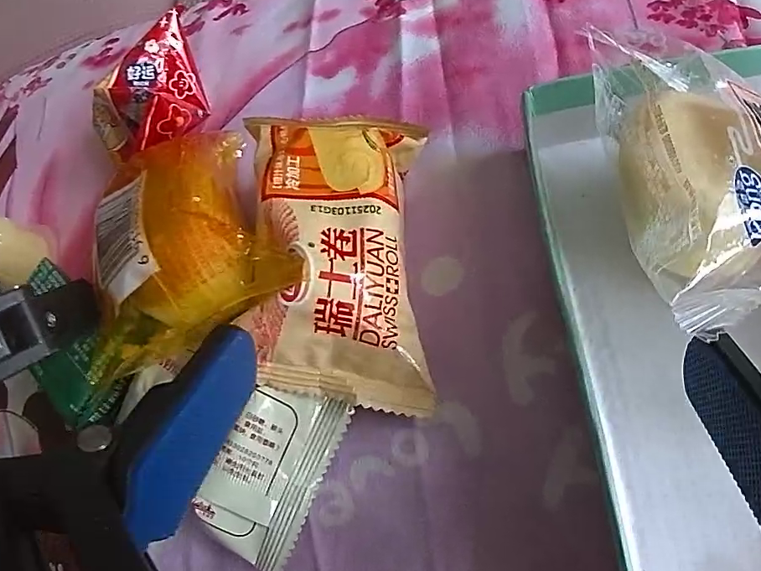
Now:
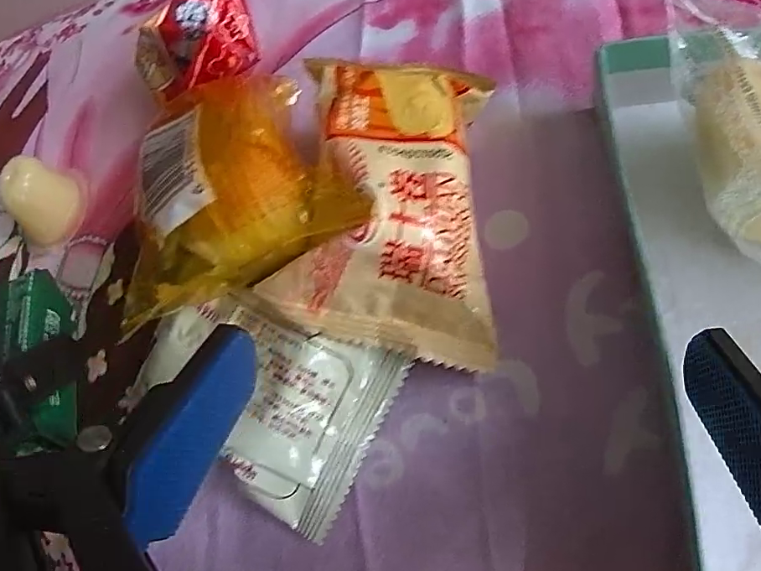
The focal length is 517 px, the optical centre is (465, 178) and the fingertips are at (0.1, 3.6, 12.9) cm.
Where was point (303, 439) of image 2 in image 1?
[255, 481]
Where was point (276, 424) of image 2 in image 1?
[229, 467]
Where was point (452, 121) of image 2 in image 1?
[383, 174]
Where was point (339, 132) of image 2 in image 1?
[274, 192]
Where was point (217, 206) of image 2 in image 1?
[162, 275]
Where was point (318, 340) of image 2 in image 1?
[265, 390]
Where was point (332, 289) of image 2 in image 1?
[272, 345]
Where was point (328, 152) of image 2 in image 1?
[264, 213]
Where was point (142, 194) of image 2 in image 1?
[97, 261]
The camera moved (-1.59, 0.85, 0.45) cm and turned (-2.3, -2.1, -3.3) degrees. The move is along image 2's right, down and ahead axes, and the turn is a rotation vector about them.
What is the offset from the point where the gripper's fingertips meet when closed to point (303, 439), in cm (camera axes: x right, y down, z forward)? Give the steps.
In image 1: (255, 481)
Lens distortion: too large to triangulate
Estimated depth: about 12.3 cm
Right of the camera: about -4.4 cm
Down from the camera: about 7.1 cm
From the fingertips = (right, down, depth) - fingertips = (-4.4, 7.1, 12.3) - (0.1, 3.6, 12.9) = (-4.5, 3.5, -0.6) cm
Between the fingers? no
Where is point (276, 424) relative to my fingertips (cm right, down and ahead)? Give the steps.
In image 1: (229, 467)
Lens distortion: too large to triangulate
Estimated depth: about 12.2 cm
Right of the camera: about -5.1 cm
Down from the camera: about 6.7 cm
From the fingertips = (right, down, depth) - fingertips = (-5.1, 6.7, 12.2) - (0.1, 3.6, 12.9) = (-5.2, 3.1, -0.7) cm
Between the fingers? no
